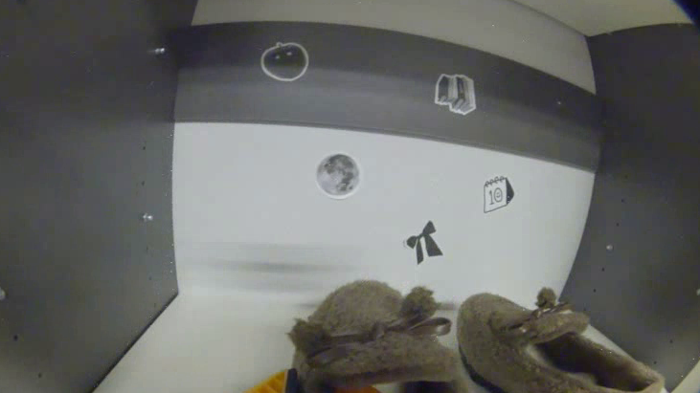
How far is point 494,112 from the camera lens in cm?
31.1

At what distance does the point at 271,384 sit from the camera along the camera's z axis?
10.2 cm

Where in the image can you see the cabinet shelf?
(223,345)

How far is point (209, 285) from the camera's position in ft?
0.963

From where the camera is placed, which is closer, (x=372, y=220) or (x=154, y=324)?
(x=154, y=324)

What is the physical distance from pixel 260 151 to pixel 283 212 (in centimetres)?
7.2

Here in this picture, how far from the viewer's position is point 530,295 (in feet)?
1.243

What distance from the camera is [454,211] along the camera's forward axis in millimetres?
323

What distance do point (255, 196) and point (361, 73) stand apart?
0.176 meters

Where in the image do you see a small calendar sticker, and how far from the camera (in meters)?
[496, 194], 0.329 meters

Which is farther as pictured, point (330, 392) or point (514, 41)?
point (514, 41)

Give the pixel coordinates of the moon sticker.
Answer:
[338,174]

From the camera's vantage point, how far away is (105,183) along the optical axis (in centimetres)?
15.0

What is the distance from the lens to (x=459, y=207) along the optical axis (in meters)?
0.323

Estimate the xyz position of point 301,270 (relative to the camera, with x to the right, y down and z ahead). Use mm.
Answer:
(-50, 88, 310)

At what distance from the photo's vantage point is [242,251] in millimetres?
295

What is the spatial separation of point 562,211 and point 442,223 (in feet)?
0.663

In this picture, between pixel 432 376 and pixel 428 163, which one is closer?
pixel 432 376

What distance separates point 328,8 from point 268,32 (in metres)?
0.071

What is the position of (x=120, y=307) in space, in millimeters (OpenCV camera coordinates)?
(-166, 92, 164)
